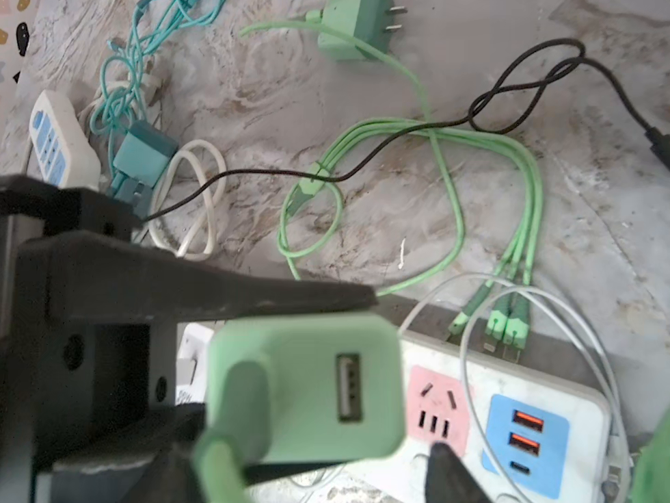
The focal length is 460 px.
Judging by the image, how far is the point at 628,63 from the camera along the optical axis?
25.0 cm

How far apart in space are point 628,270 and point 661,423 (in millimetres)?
66

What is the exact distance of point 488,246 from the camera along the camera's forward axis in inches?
10.88

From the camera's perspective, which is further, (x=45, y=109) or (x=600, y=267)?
(x=45, y=109)

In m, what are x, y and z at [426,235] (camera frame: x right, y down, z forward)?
(0.056, -0.011, 0.295)

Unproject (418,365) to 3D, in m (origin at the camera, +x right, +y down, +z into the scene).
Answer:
(0.044, 0.056, 0.258)

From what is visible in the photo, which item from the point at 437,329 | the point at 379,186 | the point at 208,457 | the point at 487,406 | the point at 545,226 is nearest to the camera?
the point at 208,457

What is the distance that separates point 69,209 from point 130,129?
0.299 m

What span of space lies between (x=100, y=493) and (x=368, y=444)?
60mm

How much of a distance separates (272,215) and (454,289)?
149 mm

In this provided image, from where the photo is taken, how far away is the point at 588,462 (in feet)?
0.715

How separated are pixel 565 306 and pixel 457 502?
0.645 feet

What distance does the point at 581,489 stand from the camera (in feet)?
0.716

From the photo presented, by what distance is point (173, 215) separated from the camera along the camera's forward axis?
0.412 metres

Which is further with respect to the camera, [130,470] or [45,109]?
[45,109]

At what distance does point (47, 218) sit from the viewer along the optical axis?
0.401 feet

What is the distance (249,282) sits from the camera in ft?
0.372

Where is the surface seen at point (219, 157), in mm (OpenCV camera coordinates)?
(-101, -76, 385)

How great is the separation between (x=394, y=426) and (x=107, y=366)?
83 millimetres

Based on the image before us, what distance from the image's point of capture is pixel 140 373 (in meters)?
0.145

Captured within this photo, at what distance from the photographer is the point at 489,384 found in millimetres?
240

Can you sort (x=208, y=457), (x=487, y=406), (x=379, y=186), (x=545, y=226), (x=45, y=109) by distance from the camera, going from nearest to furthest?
1. (x=208, y=457)
2. (x=487, y=406)
3. (x=545, y=226)
4. (x=379, y=186)
5. (x=45, y=109)

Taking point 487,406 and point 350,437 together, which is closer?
point 350,437
